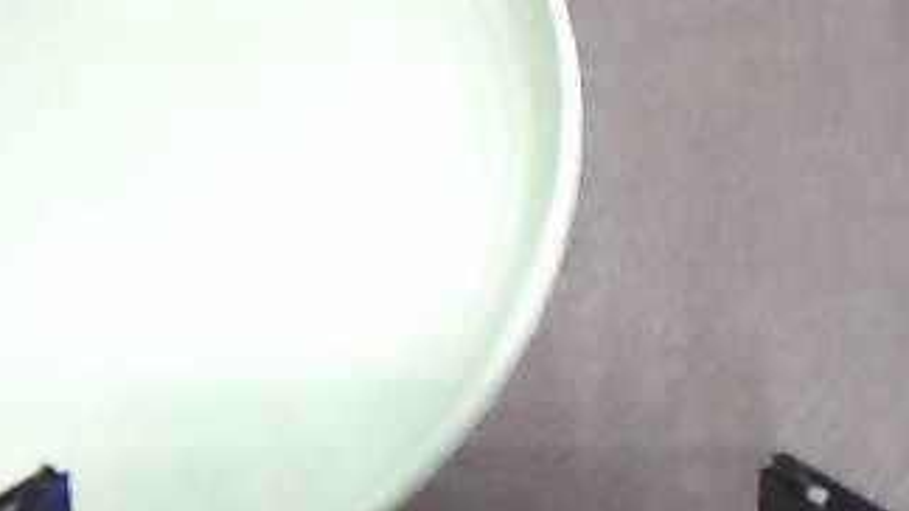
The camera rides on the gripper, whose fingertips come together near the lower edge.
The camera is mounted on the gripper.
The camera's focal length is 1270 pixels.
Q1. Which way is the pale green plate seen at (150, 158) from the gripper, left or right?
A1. For the pale green plate seen at (150, 158), it's left.

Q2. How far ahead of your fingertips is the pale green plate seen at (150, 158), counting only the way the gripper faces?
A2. The pale green plate seen at (150, 158): 0.164 metres.

